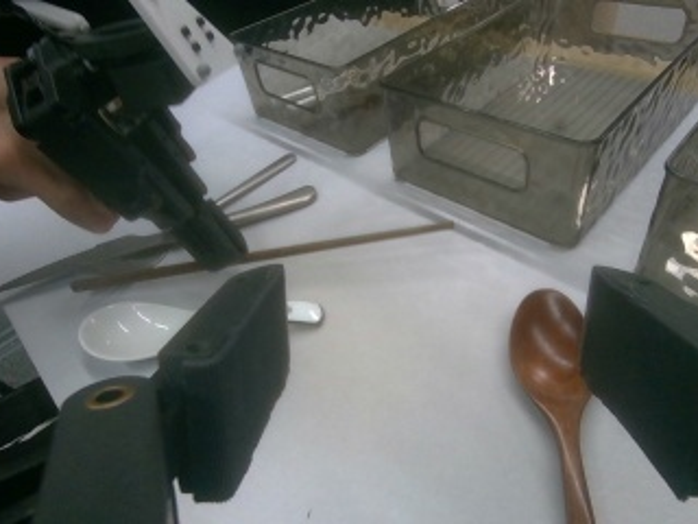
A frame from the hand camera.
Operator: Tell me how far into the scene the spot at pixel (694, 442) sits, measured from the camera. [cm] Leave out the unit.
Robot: 6.6
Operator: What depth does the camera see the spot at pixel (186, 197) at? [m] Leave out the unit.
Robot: 0.280
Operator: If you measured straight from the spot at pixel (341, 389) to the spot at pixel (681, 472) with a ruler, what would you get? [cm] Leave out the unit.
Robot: 18.9
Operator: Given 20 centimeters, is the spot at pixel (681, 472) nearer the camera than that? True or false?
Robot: true
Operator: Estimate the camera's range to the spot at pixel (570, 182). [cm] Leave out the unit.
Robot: 25.1
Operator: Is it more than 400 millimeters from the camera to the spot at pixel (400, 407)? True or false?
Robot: false
